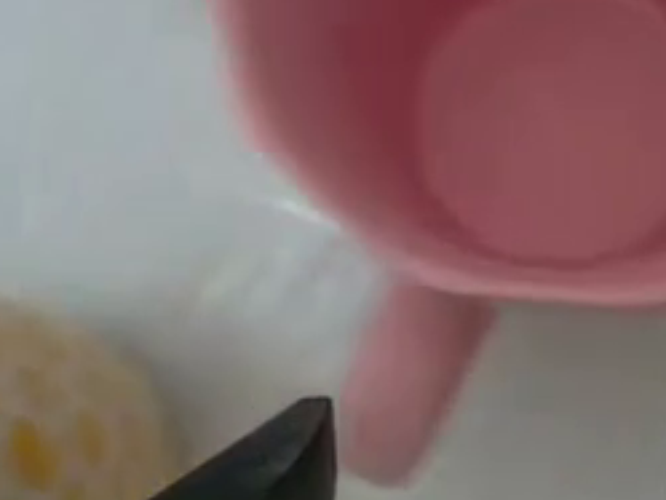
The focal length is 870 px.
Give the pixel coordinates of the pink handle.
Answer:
[405, 367]

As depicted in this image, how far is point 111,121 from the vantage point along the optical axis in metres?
0.22

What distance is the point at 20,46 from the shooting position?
22.6 centimetres

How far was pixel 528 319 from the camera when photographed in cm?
19.0

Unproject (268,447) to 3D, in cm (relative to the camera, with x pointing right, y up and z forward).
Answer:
(-0.6, -2.1, 9.0)

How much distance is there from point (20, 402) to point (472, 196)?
3.80 inches

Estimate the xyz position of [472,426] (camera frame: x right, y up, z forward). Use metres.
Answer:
(0.031, -0.040, 0.191)

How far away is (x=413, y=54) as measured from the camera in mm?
175

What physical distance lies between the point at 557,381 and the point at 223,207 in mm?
87

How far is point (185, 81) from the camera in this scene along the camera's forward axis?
0.21 m

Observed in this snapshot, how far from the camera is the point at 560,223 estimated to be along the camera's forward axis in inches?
7.01

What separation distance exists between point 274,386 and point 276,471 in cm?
12.0

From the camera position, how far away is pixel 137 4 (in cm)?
22.0

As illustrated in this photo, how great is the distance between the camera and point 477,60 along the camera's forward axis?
0.18m

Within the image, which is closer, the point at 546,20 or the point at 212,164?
the point at 546,20

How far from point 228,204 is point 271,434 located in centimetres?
12.0

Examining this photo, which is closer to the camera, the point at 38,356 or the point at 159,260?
the point at 38,356

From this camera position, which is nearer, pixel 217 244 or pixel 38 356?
pixel 38 356
